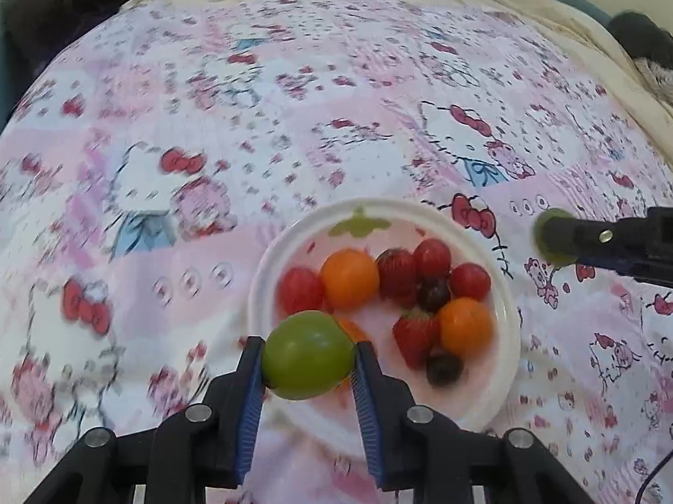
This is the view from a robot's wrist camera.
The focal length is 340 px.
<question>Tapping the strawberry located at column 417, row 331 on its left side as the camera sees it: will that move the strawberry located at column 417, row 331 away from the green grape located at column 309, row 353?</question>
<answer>Yes</answer>
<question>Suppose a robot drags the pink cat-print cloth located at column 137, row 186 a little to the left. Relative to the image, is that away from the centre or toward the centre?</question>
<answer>Away from the centre</answer>
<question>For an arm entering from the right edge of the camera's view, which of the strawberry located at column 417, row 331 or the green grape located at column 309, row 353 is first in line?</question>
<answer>The strawberry</answer>
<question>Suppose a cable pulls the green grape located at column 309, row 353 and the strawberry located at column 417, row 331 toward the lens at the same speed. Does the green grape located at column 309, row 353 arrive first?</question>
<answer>Yes</answer>
